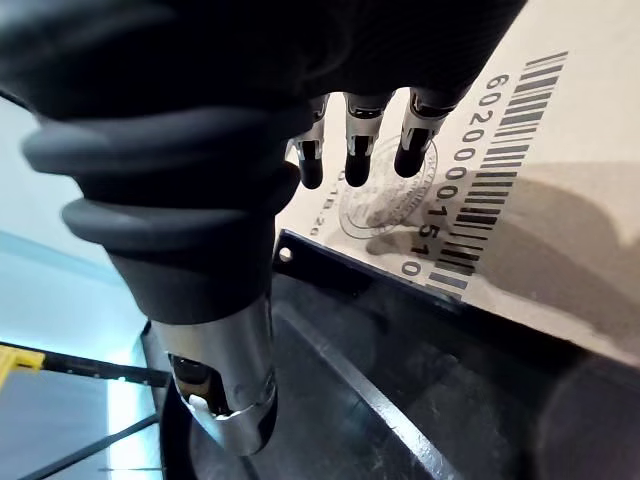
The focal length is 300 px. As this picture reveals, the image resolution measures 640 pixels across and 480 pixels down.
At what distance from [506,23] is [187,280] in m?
0.093

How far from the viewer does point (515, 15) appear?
2.74 inches

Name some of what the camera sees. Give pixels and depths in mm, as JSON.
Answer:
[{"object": "housing", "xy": [420, 401], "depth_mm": 136}, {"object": "cardboard", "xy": [540, 251], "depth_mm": 107}]

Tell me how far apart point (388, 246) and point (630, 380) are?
0.107 metres

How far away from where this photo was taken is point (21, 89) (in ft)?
0.142

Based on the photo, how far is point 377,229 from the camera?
0.600 feet

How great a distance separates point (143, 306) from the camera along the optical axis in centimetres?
7.0

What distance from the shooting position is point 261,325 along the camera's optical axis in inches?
3.10

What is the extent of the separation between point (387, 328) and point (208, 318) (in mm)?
114

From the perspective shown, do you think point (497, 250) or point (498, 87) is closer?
point (497, 250)

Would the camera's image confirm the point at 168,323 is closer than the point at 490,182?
Yes

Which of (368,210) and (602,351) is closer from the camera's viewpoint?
(602,351)

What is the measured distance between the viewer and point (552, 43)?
13.6 cm

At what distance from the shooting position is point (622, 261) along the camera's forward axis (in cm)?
8.8

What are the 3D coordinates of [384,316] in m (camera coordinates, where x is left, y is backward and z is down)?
(-0.039, -0.163, 0.035)

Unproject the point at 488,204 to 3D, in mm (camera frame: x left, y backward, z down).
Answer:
(-78, -134, -20)

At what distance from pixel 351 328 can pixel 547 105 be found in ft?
0.465

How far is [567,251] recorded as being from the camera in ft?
0.331
